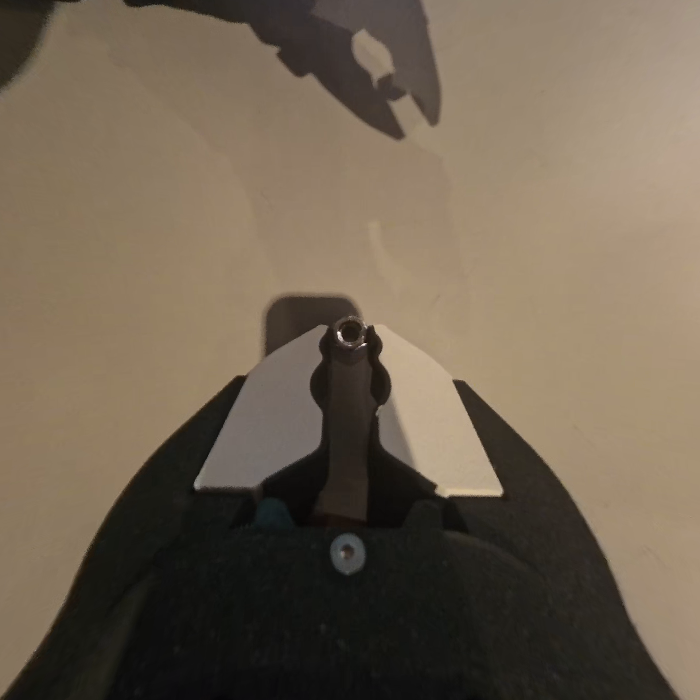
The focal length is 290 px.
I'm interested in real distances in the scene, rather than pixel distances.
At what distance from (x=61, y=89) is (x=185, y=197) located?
105 mm

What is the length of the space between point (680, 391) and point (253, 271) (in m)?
0.221

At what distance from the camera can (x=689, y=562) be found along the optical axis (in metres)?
0.131

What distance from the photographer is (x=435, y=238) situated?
0.158 metres

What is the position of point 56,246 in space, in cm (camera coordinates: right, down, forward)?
(-15.4, -5.4, 15.4)

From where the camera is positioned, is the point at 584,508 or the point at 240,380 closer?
the point at 240,380

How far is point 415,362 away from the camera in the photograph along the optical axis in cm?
10.2

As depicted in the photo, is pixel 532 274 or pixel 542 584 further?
pixel 532 274

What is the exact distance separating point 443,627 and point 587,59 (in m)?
0.287

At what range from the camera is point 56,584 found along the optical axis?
127 mm

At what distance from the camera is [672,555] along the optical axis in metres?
0.131

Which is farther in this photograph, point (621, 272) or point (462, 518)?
point (621, 272)

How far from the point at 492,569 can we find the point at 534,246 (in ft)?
0.530

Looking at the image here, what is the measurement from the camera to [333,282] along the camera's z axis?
15.3cm

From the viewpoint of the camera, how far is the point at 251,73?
0.175 meters

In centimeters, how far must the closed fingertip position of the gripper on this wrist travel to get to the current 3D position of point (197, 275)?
8.5

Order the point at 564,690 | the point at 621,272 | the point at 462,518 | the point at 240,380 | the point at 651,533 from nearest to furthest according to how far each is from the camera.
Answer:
the point at 564,690 → the point at 462,518 → the point at 240,380 → the point at 651,533 → the point at 621,272

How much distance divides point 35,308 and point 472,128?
255 millimetres

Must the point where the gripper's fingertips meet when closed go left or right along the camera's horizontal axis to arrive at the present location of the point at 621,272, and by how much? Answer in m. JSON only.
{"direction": "right", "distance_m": 0.143}

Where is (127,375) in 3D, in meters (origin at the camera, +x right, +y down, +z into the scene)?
(-0.109, 0.013, 0.144)

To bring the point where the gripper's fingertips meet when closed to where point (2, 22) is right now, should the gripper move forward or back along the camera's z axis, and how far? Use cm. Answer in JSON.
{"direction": "forward", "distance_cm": 3.5}

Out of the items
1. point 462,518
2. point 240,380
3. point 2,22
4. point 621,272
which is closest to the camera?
point 462,518

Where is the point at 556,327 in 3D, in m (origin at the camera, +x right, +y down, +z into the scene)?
(0.105, -0.011, 0.150)

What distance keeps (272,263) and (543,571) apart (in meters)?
0.153

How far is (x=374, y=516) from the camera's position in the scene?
0.133m

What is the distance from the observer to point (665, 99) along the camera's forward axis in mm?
174

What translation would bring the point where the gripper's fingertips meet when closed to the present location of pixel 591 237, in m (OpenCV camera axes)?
(0.130, -0.052, 0.015)
